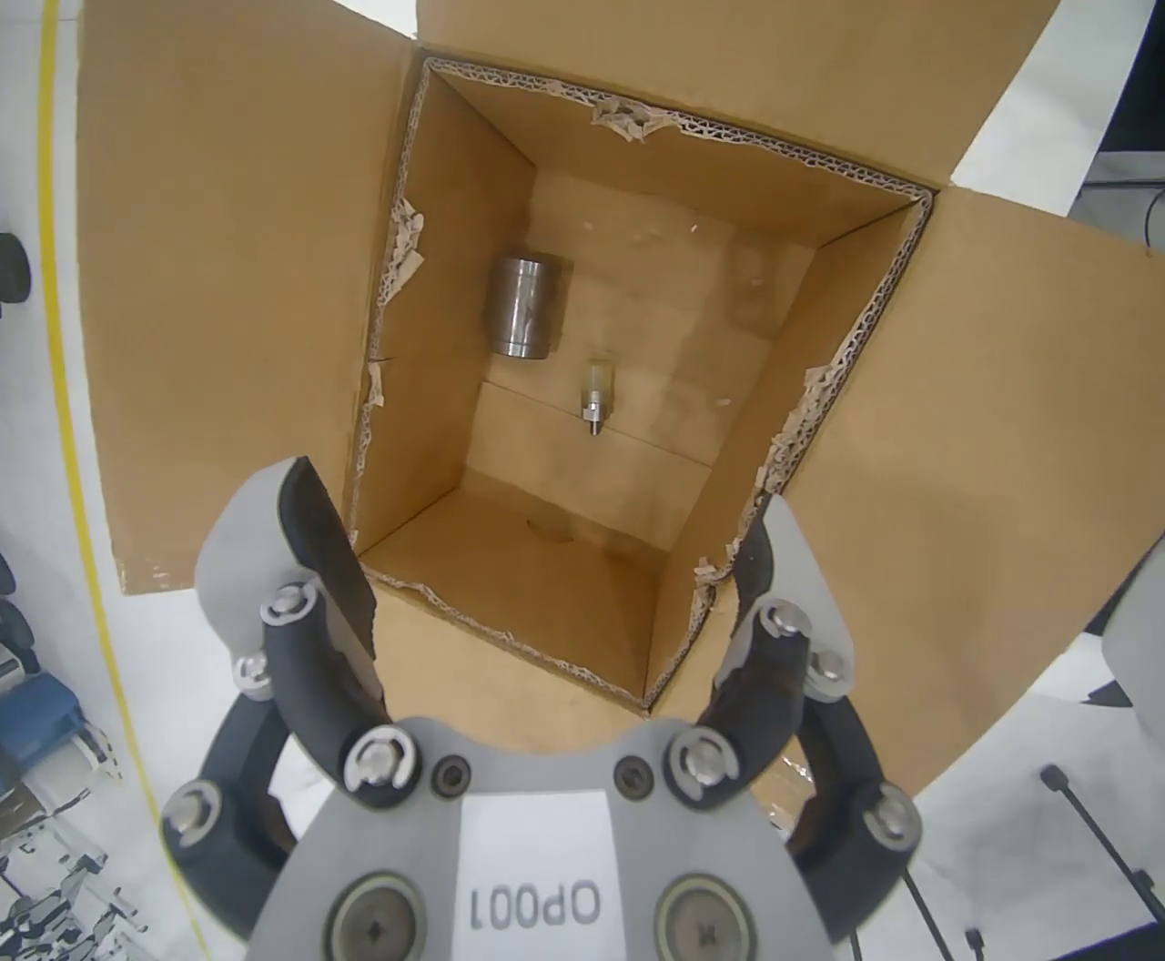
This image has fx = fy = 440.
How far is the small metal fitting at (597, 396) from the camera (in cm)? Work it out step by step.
True size: about 6.2 cm
Endpoints: (595, 435), (599, 360)
Size in the image = sqrt((599 - 595)^2 + (435 - 360)^2) = 75 px
Distance = focal length * true size / size in the image = 440 * 6.2 / 75 = 36.4 cm
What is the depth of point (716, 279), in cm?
32.0
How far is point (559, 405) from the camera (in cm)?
38.8
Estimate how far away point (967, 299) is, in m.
0.156
